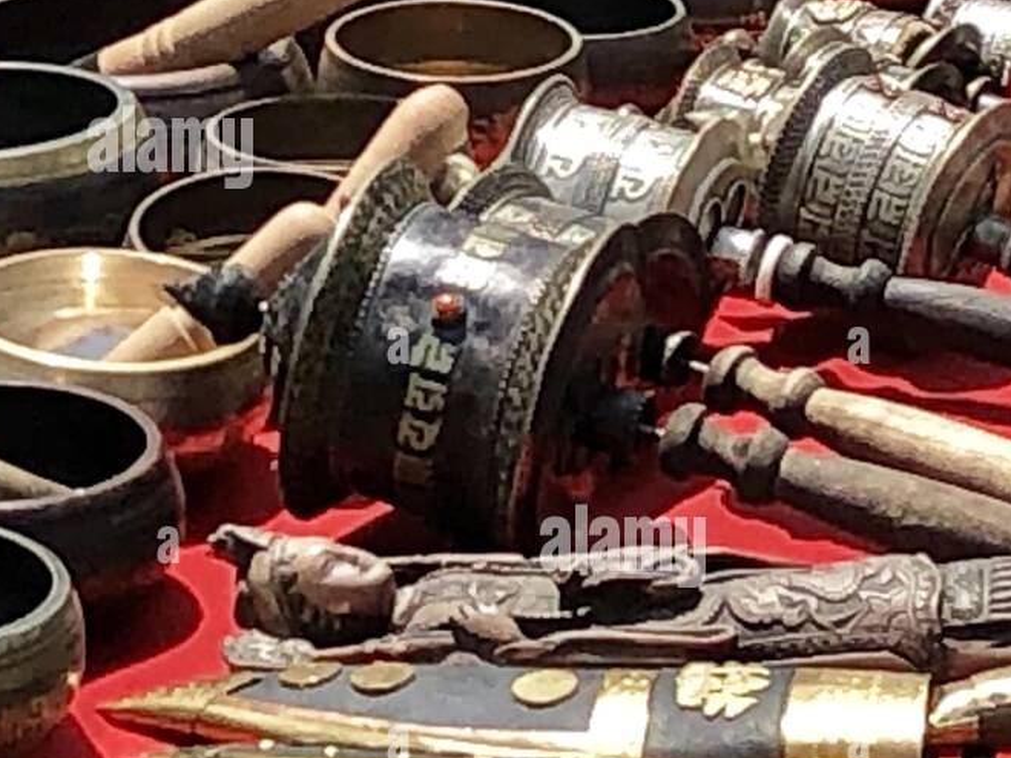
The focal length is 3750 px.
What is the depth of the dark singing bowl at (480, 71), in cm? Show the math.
Endpoints: (316, 75), (581, 40)
Physical size: about 26.3 cm
Size in the image = sqrt((581 - 316)^2 + (75 - 40)^2) = 267 px
Depth = focal length * physical size / size in the image = 3750 * 26.3 / 267 = 369.4 cm
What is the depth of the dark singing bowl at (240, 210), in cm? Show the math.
Endpoints: (127, 223), (330, 198)
Physical size: about 18.4 cm
Size in the image = sqrt((330 - 127)^2 + (223 - 198)^2) = 205 px
Depth = focal length * physical size / size in the image = 3750 * 18.4 / 205 = 336.6 cm
